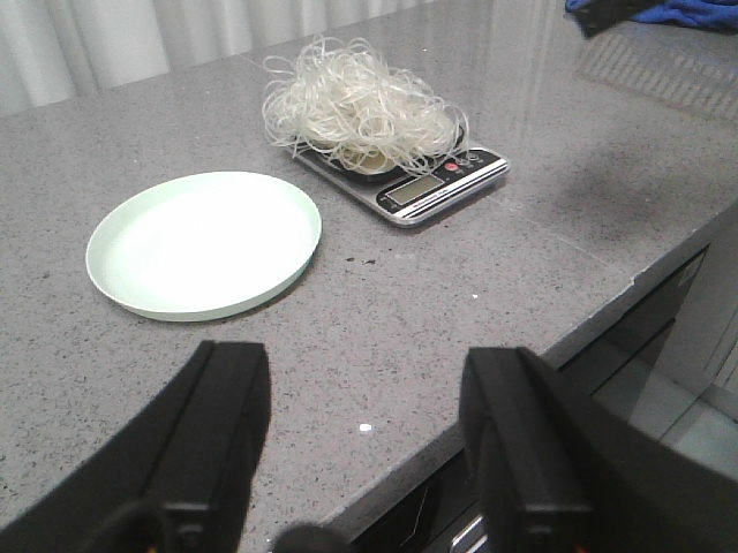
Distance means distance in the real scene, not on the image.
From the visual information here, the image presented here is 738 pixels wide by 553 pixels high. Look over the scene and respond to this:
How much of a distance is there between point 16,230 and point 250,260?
222mm

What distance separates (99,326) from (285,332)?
13.4 centimetres

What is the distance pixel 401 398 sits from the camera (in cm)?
35.6

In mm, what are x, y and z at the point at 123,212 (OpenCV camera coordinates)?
(-212, -33, 491)

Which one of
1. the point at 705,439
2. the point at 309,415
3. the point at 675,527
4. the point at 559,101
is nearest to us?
the point at 675,527

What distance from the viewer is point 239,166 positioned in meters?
0.583

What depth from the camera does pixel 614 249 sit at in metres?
0.467

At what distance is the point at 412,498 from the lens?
0.355m

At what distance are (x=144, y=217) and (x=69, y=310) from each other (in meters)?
0.109

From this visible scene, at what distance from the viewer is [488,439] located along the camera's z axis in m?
0.093

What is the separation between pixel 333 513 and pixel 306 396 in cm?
7.6

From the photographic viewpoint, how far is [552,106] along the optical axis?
679 millimetres

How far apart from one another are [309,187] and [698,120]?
1.467 feet

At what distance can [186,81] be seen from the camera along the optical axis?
2.512ft

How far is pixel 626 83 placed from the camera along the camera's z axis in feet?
2.397

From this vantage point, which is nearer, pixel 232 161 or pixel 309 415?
pixel 309 415

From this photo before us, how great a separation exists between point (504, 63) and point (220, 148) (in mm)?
418

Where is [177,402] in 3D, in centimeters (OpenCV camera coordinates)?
(-3.1, 2.4, 9.0)

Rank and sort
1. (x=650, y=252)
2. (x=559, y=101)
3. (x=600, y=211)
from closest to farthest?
1. (x=650, y=252)
2. (x=600, y=211)
3. (x=559, y=101)

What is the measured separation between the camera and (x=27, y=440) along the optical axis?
1.109ft

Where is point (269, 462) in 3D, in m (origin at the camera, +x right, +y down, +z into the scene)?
(-0.057, 0.121, 0.324)

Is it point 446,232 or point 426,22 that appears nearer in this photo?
point 446,232

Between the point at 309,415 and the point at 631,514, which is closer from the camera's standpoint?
the point at 631,514
